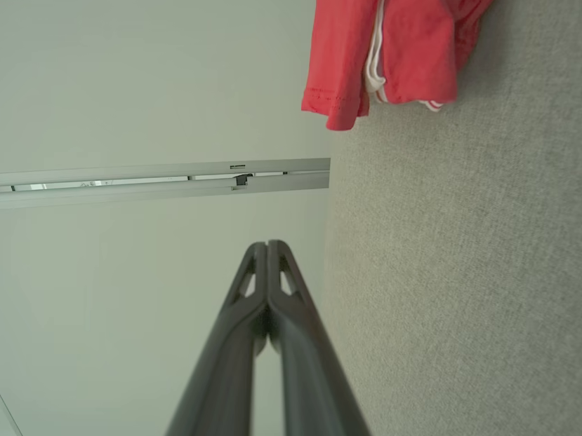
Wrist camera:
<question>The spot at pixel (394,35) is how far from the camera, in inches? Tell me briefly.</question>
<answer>Estimated at 7.0 inches.</answer>
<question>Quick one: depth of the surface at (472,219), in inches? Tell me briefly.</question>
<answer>Roughly 7.9 inches from the viewpoint.</answer>
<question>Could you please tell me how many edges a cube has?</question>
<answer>A cube has twelve edges.</answer>
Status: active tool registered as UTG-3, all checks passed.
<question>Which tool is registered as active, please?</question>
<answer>UTG-3</answer>
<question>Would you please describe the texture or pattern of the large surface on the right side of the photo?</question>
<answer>It is grey with a fine, speckled texture.</answer>
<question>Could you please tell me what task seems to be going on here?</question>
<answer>Possibly handling or folding fabric</answer>
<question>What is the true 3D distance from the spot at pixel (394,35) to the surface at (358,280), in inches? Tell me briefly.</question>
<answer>approx 9.5 inches</answer>
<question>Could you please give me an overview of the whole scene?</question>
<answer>A grey gripper points into the view from the bottom, towards the edge of a speckled grey surface. Red fabric with some white trim lies on that surface near the top, and a pale, plain area with a light-coloured rail running across it fills the left side.</answer>
